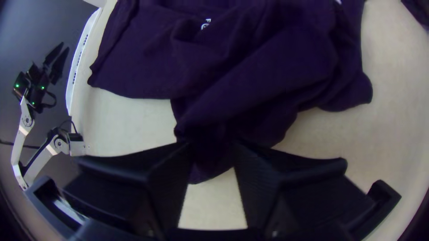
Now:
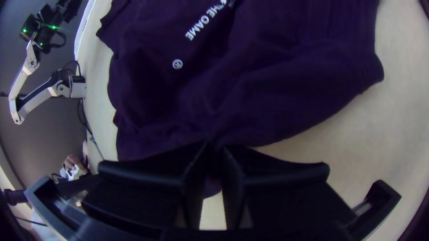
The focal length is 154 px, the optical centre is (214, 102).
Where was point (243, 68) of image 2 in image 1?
[257, 133]
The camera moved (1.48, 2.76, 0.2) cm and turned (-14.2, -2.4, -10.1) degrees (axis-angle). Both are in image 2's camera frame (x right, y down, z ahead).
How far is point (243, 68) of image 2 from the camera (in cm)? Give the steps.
In image 1: (257, 133)
Lens distortion: small
With the camera's turn undone = (257, 133) rotated by (14.2, 2.4, 10.1) degrees = (260, 102)
Shift in y = 102 - 68 = 34 px
Pixels from centre = 102 - 102 = 0 px
Depth = (focal length * move down - pixels from centre * move ahead) / shift = (154 * 2.76 - 0 * 0.2) / 34 = (425.04 - 0) / 34 = 425.04 / 34 = 12.5 cm
